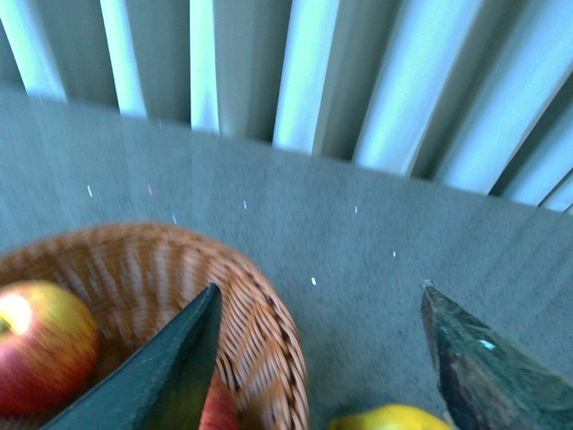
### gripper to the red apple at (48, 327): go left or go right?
left

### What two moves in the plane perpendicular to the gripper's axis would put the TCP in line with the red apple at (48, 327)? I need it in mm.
137mm left; 76mm down

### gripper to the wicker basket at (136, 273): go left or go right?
left

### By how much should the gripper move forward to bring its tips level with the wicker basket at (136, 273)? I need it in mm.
approximately 144mm

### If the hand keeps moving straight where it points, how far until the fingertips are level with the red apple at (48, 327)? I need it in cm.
approximately 5.9cm

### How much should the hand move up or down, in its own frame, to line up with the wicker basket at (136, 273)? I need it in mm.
107mm down

